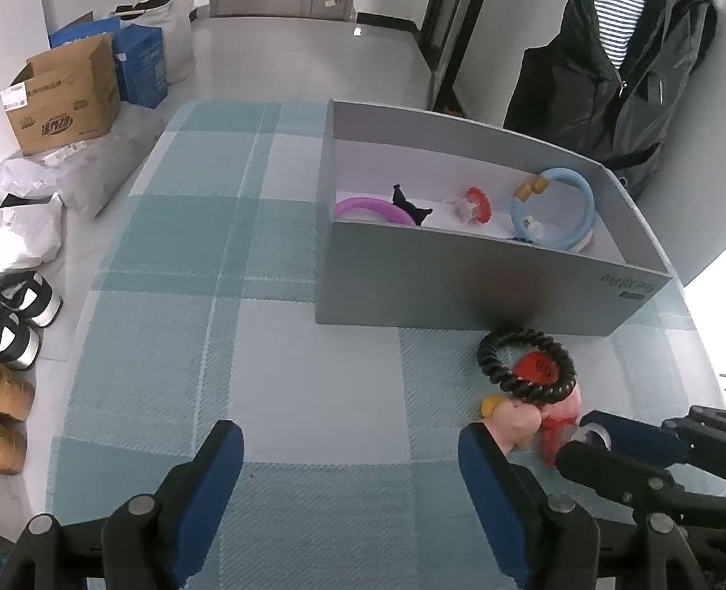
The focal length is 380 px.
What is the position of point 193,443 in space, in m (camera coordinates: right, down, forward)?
(-0.066, 0.056, 0.127)

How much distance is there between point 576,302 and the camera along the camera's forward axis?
168 millimetres

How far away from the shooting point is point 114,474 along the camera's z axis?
111 millimetres

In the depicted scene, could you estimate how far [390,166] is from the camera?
21.1 cm

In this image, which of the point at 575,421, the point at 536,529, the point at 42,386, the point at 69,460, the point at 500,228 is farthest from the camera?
the point at 42,386

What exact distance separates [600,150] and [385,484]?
0.473 meters

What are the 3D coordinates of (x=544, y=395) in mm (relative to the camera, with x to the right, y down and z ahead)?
(78, 41, 143)

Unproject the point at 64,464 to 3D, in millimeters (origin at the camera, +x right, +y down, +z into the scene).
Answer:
(-122, 65, 106)

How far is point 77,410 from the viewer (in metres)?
0.120

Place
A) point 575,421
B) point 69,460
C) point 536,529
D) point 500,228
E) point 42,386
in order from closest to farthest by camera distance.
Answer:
point 536,529 → point 69,460 → point 575,421 → point 500,228 → point 42,386

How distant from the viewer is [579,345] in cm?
19.3

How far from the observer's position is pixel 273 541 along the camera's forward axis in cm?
11.2

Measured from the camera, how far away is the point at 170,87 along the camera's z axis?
109.0 cm

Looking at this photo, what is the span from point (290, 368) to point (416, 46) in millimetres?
2166

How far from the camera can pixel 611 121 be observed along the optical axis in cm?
35.7

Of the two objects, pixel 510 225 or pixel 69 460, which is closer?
pixel 69 460

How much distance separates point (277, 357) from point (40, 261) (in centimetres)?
78.4

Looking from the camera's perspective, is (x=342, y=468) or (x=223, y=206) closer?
(x=342, y=468)

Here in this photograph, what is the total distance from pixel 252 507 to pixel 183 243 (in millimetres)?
135

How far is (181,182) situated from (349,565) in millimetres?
223

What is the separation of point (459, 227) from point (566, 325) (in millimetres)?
86

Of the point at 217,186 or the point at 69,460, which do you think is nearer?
the point at 69,460

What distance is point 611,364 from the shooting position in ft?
0.622
